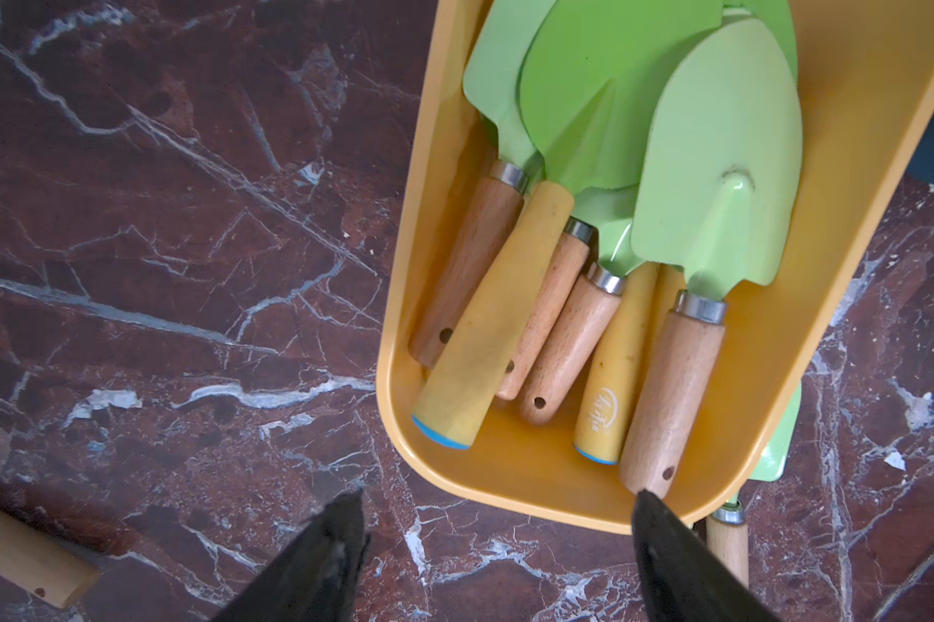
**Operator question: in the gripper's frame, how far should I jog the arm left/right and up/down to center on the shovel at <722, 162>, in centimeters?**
8.9 cm to the right; 7.5 cm up

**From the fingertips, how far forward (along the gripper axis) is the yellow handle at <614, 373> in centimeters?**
7.6 cm

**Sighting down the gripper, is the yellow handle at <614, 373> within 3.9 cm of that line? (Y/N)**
N

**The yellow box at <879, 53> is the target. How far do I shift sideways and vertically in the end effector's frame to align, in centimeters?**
14.0 cm to the right; 10.9 cm up

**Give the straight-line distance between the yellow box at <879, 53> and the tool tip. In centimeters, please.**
20.0 cm

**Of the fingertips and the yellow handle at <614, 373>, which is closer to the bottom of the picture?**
the fingertips

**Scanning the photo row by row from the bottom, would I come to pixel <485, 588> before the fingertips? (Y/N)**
Y

